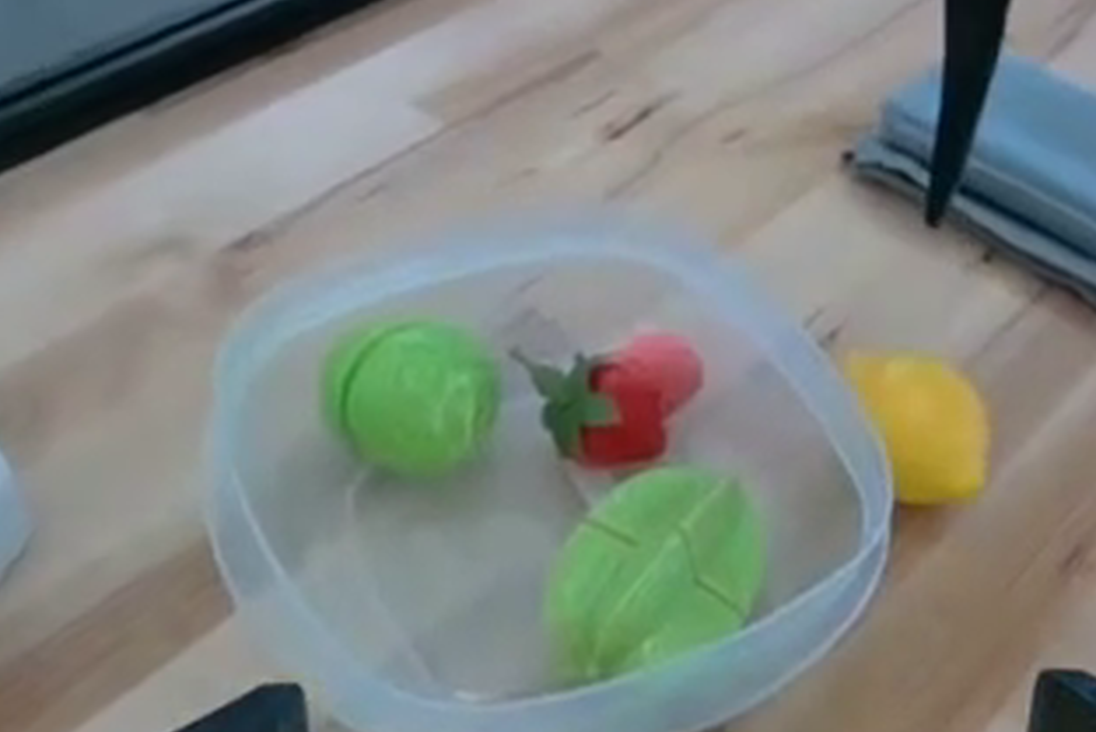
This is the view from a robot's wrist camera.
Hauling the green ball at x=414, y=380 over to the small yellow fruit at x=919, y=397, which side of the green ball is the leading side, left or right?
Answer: right
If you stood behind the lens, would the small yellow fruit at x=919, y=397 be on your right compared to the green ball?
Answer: yes
